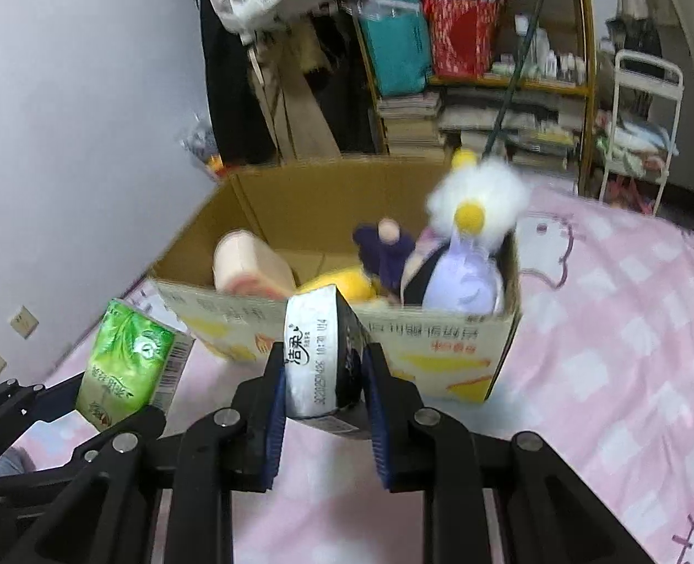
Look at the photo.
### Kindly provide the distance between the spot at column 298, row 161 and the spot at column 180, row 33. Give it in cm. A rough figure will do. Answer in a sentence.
It comes to 67 cm.

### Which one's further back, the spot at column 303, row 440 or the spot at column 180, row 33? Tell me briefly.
Looks like the spot at column 180, row 33.

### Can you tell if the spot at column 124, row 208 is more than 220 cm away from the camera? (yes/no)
no

